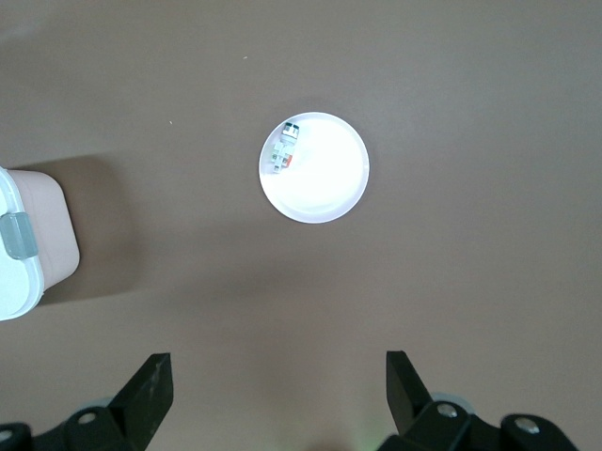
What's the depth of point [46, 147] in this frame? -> 25.0in
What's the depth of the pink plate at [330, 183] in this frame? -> 24.6in
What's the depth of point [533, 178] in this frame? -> 24.1in
